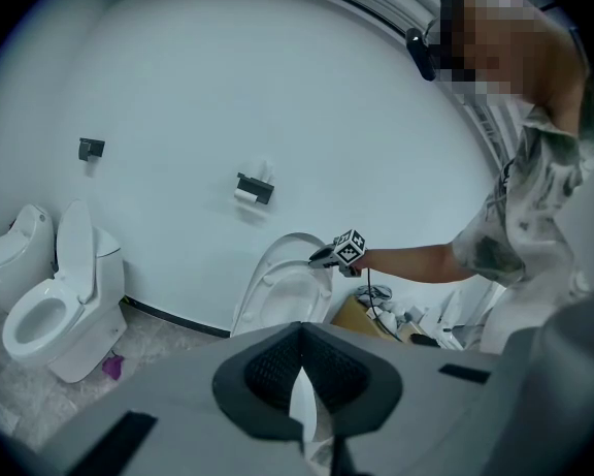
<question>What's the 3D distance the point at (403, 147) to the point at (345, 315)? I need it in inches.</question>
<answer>48.1 inches</answer>
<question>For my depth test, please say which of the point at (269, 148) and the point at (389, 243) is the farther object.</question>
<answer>The point at (389, 243)</answer>
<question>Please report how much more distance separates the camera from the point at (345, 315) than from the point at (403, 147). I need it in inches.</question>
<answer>8.8 inches</answer>
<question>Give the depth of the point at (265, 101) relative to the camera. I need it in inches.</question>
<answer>25.0 inches</answer>
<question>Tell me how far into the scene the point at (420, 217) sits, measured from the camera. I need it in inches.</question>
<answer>38.3 inches</answer>
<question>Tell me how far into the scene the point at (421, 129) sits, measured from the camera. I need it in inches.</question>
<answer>30.7 inches</answer>
